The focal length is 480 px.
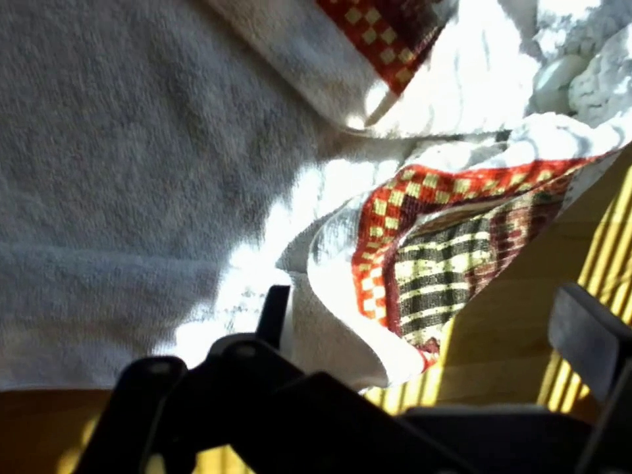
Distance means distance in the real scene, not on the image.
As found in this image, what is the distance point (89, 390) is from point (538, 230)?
0.284 meters

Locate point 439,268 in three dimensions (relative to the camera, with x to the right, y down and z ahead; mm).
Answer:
(77, 19, 297)

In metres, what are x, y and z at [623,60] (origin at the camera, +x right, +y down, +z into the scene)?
(0.163, -0.093, 0.250)

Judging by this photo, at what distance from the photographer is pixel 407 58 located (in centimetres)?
24.4

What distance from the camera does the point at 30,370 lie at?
0.258 metres

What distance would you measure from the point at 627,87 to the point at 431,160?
109 millimetres

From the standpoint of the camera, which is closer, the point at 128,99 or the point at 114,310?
the point at 128,99

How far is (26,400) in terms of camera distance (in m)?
0.275

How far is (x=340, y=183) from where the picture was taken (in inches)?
10.49

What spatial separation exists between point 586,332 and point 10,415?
0.964ft

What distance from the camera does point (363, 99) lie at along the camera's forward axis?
0.248 metres

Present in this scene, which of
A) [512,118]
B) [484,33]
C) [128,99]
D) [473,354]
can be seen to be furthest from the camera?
[473,354]

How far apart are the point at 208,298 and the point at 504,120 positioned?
0.194 m

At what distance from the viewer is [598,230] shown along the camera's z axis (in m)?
0.341

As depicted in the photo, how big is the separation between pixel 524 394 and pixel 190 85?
1.131 ft

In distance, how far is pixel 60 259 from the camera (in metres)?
0.242

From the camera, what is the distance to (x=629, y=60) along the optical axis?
248 mm

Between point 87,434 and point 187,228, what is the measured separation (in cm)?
14.6

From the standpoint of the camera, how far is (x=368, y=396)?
342 mm

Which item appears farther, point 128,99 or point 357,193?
point 357,193

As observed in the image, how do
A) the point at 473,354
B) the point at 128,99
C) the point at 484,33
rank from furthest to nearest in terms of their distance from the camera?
the point at 473,354, the point at 484,33, the point at 128,99

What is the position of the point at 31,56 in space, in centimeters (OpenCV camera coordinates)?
(-12.0, -7.6, 21.0)
